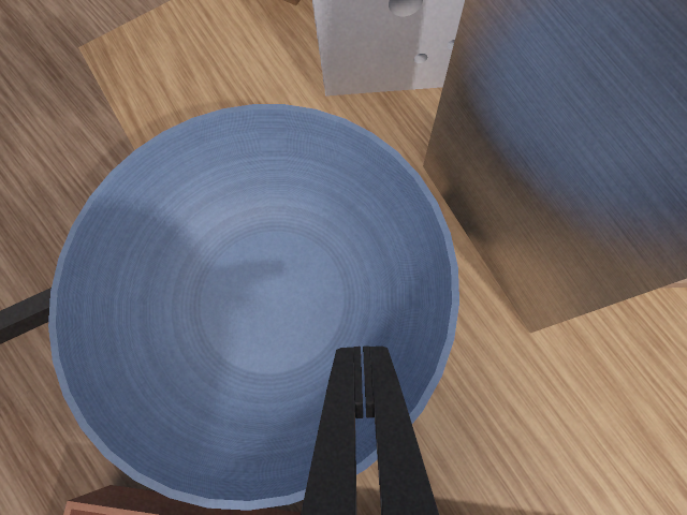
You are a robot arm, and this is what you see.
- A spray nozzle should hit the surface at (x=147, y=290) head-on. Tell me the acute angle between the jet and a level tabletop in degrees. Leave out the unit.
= 49
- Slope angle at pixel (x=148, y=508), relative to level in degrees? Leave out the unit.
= 89
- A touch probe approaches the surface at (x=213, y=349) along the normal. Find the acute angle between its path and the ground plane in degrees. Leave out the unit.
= 85
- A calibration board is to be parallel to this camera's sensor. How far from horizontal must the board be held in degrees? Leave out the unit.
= 17
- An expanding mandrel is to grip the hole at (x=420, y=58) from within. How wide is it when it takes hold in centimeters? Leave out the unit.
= 0.7
